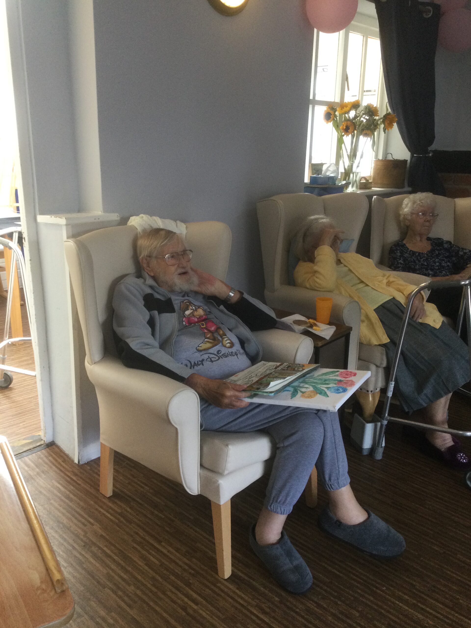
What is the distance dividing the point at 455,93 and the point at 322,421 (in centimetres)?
370

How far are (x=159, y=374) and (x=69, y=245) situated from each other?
532 millimetres

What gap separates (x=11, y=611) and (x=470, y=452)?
2.02m

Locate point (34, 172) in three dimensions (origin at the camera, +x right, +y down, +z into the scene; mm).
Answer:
(-745, -525, 1914)

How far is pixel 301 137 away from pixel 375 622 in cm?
232

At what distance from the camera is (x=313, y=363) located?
1.96 m

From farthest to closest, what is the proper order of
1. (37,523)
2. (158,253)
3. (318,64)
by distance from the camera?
(318,64), (158,253), (37,523)

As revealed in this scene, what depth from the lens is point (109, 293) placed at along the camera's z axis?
5.86 ft

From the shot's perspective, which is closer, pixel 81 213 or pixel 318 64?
pixel 81 213

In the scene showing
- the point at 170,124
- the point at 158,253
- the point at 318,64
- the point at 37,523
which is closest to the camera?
the point at 37,523

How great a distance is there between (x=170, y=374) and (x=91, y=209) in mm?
858

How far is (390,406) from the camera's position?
2656 millimetres

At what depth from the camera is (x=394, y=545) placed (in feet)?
5.40

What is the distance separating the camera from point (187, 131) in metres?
2.24

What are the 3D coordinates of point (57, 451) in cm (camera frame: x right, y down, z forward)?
(-76, 58, 221)

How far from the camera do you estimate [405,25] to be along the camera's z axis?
11.3ft

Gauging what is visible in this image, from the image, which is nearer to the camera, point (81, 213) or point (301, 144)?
point (81, 213)

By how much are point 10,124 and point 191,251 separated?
80 cm

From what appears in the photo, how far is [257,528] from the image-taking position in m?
1.61

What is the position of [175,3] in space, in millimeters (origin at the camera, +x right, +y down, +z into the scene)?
(-240, -1240, 2064)

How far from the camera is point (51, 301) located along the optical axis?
2068mm

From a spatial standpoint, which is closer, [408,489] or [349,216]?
[408,489]

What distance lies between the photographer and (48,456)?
7.11 ft
